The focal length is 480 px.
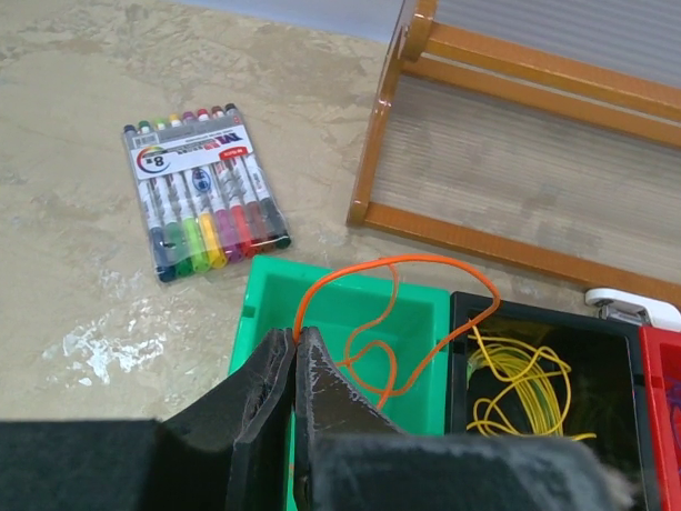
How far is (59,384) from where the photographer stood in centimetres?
30.6

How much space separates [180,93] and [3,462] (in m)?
0.432

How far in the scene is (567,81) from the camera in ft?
0.892

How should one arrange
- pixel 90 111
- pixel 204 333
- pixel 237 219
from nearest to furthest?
pixel 204 333 → pixel 237 219 → pixel 90 111

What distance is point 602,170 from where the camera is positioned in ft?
1.482

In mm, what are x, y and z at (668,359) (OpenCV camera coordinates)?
(213, 68, 316)

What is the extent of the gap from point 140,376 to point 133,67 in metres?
0.275

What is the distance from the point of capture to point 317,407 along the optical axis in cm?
8.3

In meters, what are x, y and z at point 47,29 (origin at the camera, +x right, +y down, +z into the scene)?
(-0.268, -0.206, 0.422)

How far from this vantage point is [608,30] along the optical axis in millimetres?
315

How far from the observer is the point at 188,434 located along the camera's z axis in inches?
2.62

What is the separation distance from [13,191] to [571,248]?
1.485ft

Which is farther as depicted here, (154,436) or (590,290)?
(590,290)

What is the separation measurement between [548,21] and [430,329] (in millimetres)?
216

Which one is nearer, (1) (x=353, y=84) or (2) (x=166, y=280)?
(2) (x=166, y=280)

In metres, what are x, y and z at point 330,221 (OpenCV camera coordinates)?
(-0.009, -0.027, 0.386)

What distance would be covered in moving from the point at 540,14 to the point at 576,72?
0.075 meters

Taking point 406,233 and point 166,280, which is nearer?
point 166,280

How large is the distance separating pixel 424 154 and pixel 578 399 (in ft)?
0.746

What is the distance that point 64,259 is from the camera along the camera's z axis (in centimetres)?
34.0

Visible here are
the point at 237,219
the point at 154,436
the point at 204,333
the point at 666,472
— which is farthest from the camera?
the point at 237,219

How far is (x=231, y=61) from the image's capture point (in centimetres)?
43.9

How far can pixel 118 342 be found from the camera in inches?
12.71
